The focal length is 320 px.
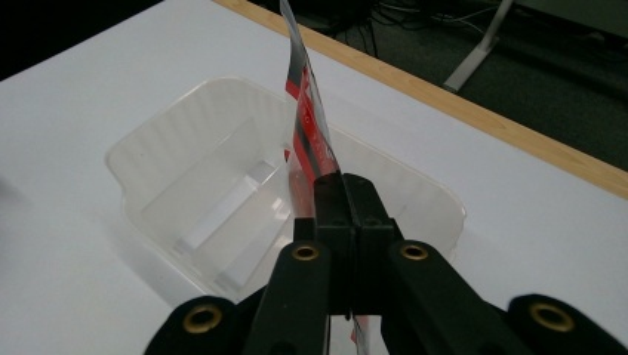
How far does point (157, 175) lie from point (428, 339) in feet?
0.884

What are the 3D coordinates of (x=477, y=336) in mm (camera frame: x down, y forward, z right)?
(24, 49, 25)

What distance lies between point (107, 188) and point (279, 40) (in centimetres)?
29.8

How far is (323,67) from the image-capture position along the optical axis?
1.411 feet

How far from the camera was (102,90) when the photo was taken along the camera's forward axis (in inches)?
15.44

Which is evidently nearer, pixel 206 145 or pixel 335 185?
pixel 335 185

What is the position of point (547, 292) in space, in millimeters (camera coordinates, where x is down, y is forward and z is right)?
(99, 276, 203)

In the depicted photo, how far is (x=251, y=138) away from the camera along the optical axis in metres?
0.307

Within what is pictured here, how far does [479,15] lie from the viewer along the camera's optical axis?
1.707 meters

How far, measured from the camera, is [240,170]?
0.323 meters

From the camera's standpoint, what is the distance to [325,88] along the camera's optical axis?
408 millimetres

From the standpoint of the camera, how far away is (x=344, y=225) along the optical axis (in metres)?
0.081

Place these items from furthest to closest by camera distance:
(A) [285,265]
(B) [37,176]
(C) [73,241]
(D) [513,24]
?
(D) [513,24], (B) [37,176], (C) [73,241], (A) [285,265]

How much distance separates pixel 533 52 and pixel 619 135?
0.541 metres

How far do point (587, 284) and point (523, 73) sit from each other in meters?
1.507

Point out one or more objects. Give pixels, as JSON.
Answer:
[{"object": "red packet", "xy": [307, 129]}, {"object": "clear tub", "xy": [224, 200]}]

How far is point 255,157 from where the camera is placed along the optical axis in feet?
1.089

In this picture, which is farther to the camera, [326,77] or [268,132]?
[326,77]
